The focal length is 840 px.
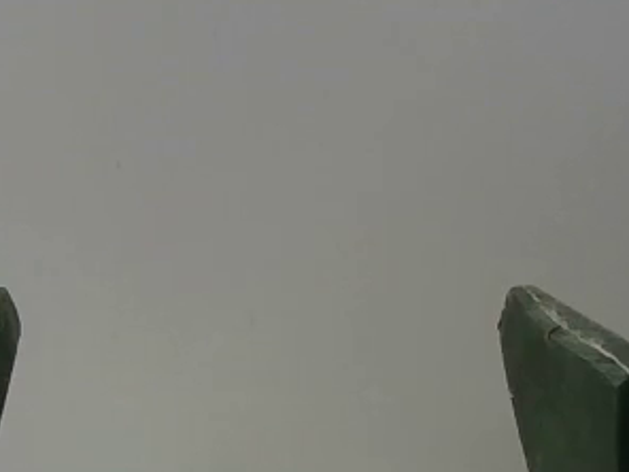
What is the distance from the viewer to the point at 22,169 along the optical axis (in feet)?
2.543

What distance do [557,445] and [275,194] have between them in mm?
622

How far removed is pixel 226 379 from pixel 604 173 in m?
0.405

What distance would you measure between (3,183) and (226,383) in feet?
0.954

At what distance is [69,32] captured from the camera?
2.331 feet

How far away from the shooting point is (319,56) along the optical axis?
2.223 feet

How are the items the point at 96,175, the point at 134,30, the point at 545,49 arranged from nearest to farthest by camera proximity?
the point at 545,49 → the point at 134,30 → the point at 96,175

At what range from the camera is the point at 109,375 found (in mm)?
856

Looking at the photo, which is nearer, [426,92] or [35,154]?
[426,92]

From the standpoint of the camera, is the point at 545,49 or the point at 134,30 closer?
the point at 545,49

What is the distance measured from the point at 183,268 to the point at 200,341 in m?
0.079

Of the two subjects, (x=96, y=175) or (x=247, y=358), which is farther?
(x=247, y=358)

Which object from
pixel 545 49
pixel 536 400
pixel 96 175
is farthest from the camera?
pixel 96 175

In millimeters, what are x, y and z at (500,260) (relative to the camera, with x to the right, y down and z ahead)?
(159, 20, 723)

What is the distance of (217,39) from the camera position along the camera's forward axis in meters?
0.688

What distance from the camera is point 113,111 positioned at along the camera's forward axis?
2.406 ft

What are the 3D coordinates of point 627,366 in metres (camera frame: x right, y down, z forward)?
(0.038, 0.016, 0.104)

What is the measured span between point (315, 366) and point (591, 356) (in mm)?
705

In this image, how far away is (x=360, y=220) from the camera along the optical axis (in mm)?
732

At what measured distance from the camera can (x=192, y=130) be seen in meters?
0.727

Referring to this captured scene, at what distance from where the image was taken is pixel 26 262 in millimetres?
819

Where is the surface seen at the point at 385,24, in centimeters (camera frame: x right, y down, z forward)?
(5.6, -16.8, 65.7)

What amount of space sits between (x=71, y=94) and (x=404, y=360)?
38.9 cm
